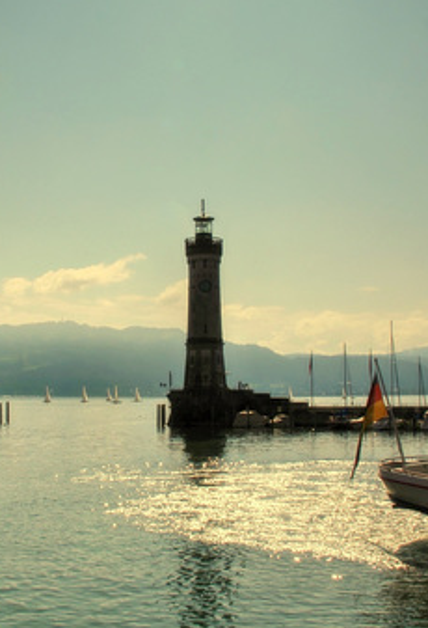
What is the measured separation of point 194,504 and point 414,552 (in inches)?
604

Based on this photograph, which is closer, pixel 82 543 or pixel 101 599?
pixel 101 599

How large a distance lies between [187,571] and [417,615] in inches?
317

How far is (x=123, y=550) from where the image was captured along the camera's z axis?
107ft

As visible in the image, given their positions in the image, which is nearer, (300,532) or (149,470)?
(300,532)

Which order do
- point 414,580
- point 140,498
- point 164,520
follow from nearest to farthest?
point 414,580 → point 164,520 → point 140,498

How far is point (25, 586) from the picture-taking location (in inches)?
1040

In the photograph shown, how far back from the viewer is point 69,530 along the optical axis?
122ft

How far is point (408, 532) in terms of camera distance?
3718cm

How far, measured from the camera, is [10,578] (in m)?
27.4

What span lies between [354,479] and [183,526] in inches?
827

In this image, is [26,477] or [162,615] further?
[26,477]

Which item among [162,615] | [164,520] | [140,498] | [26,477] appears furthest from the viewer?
[26,477]

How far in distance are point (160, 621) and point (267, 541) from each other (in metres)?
12.4

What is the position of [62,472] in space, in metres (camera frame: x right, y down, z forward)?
(-10.94, 11.42, 63.28)

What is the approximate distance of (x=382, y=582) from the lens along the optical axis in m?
27.9

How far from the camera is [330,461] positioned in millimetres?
70476

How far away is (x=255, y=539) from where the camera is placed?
3515 centimetres

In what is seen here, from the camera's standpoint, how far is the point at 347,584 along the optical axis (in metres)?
27.4

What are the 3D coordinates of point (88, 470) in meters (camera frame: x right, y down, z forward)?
(-9.28, 11.54, 64.84)

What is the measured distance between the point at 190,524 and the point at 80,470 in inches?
1078

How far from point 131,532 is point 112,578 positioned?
355 inches

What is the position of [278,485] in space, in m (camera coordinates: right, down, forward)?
(3.80, 10.29, 53.63)
